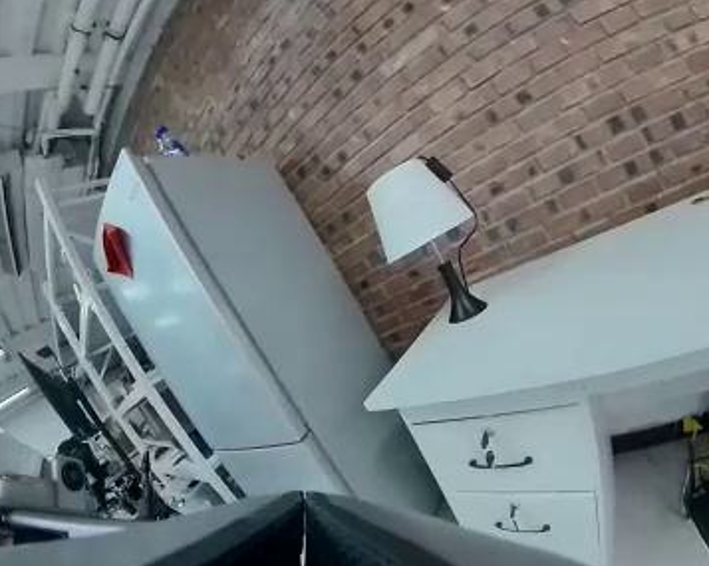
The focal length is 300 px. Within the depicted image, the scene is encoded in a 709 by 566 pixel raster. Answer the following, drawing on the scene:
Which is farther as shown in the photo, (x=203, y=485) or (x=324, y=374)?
(x=203, y=485)

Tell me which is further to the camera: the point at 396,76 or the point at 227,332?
the point at 396,76

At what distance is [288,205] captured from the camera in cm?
108.4

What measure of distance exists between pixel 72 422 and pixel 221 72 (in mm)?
2286

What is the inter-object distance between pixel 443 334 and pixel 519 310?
17.9 centimetres

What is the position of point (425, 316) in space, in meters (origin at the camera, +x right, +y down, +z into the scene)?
(0.263, 0.119, 1.104)

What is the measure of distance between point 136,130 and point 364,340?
73.97 inches

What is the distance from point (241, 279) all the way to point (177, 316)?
20.9cm

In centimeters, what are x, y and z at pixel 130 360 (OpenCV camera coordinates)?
(-82.5, 25.9, 89.1)

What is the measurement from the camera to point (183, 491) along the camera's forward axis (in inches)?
45.08

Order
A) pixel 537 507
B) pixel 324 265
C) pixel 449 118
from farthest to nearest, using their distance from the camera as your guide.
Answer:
pixel 324 265
pixel 449 118
pixel 537 507

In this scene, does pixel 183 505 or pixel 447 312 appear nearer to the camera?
pixel 447 312

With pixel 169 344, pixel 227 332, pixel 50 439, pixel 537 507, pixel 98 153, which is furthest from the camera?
pixel 50 439

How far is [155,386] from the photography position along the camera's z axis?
92.7cm

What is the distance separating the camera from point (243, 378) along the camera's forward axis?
676 mm

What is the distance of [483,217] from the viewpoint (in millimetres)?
932

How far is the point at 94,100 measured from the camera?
122.4 centimetres

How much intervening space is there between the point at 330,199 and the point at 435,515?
1295mm

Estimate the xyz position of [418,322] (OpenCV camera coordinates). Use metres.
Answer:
(0.239, 0.144, 1.124)

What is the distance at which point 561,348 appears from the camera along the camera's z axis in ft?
1.310

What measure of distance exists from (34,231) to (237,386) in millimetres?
2539

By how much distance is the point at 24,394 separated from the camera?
2858mm

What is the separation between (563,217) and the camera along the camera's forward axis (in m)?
0.826
